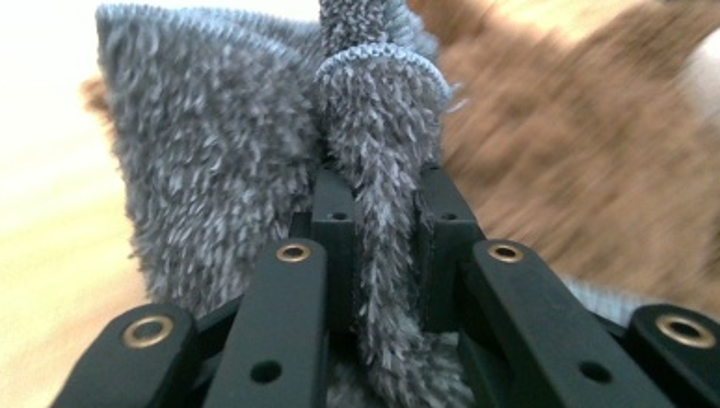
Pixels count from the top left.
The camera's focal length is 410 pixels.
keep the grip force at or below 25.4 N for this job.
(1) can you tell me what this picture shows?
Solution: a black gripper is pinching a fuzzy grey cloth, with something brown and furry blurred behind it on a light wood-coloured surface.
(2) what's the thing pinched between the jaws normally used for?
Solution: wiping and cleaning
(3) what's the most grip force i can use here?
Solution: you can use up to 25.4 N.
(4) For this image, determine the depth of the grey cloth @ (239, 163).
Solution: 11.0 cm
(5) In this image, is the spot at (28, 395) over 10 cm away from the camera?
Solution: Yes
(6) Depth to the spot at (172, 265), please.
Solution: 10.9 cm
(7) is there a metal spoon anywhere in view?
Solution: no, there's no spoon in view.
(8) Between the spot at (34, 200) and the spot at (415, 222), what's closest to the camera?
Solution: The spot at (415, 222)
